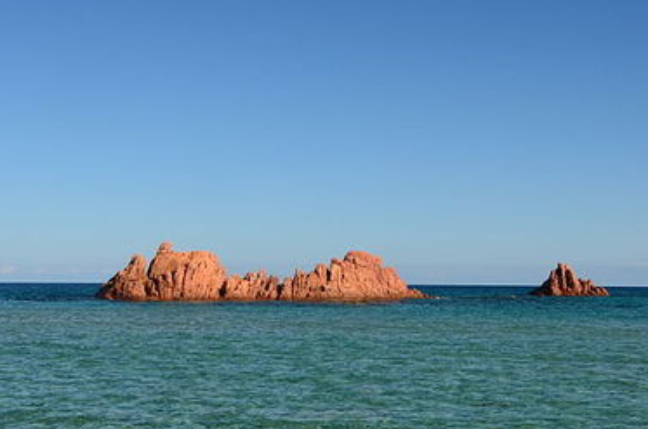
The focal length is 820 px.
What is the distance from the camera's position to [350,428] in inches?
812

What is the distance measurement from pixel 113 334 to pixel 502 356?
3038 cm

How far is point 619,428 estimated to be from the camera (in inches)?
808

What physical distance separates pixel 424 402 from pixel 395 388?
350 centimetres

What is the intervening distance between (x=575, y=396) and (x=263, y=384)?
1113 centimetres

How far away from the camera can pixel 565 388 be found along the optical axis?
28694mm

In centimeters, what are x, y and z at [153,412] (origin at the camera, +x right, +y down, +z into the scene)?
(-489, 573, 2329)

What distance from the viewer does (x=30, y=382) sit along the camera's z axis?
98.5 ft

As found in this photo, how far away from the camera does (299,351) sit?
44729mm

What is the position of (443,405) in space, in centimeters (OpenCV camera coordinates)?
(368, 589, 2464)

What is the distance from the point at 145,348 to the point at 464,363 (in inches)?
751

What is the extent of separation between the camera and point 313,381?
30.8 m

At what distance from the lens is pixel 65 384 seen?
96.5 feet

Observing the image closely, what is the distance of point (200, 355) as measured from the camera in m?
42.2

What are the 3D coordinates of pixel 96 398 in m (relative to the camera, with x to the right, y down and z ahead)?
(-7.26, 5.92, 25.95)

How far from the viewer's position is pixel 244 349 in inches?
1808
